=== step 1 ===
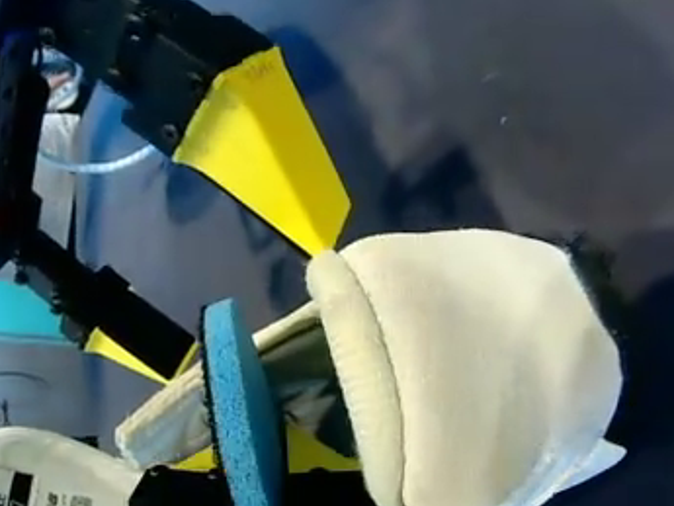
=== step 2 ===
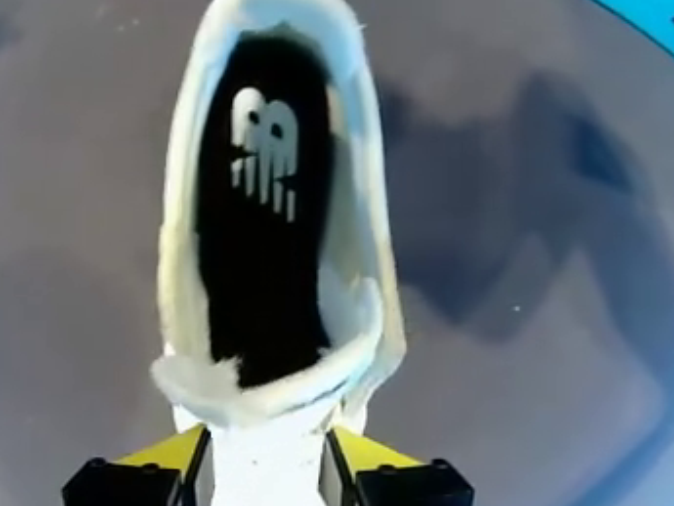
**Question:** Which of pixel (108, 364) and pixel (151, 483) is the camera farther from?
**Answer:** Pixel (108, 364).

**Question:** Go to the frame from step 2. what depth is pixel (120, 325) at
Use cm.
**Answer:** Roughly 21.8cm.

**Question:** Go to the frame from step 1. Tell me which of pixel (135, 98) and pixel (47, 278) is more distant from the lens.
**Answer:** Pixel (47, 278).

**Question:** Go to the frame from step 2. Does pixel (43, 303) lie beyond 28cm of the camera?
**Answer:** No.

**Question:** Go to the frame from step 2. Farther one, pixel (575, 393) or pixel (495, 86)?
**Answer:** Pixel (575, 393).

